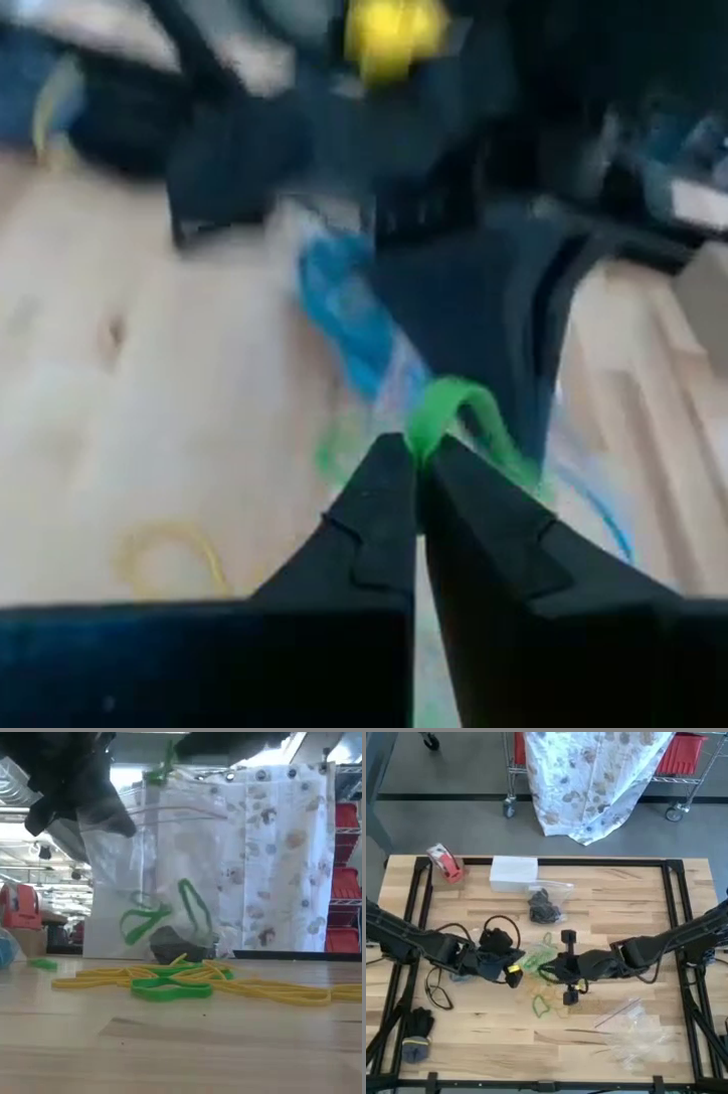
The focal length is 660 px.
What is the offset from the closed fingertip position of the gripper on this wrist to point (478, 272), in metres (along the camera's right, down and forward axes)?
(0.021, -0.042, 0.066)

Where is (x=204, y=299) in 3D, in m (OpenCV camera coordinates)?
(-0.097, -0.039, 0.404)

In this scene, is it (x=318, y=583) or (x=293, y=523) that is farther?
(x=293, y=523)

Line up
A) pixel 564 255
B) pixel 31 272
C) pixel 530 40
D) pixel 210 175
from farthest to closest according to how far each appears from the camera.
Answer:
1. pixel 31 272
2. pixel 564 255
3. pixel 530 40
4. pixel 210 175

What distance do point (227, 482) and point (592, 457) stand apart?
229 millimetres

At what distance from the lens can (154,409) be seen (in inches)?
13.50

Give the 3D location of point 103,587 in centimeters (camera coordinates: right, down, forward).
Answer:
(-11.1, 9.5, 27.9)

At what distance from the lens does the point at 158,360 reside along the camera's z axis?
364 mm

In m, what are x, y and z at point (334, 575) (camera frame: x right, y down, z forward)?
(-0.003, 0.020, 0.063)

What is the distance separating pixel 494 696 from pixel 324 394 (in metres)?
0.316

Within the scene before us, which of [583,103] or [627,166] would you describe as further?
[627,166]

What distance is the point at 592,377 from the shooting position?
46.8cm

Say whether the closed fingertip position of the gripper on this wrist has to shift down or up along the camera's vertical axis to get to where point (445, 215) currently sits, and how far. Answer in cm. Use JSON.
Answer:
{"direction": "up", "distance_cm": 5.6}

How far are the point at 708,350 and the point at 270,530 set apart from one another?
0.393 m

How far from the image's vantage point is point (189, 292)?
0.403 m

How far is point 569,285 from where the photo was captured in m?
0.195

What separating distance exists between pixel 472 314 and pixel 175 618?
0.506 ft

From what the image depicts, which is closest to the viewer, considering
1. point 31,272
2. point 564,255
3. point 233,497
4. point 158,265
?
point 564,255

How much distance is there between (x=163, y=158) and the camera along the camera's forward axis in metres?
0.444

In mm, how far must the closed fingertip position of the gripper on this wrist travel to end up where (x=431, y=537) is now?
17

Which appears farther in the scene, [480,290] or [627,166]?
[627,166]

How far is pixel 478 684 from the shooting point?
0.247 ft

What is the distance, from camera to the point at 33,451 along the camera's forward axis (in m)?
0.308

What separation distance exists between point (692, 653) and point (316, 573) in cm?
3.5

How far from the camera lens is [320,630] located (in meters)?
0.035

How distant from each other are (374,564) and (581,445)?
15.10 inches

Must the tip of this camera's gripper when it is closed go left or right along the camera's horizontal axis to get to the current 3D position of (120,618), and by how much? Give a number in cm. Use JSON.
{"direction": "left", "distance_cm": 2.3}
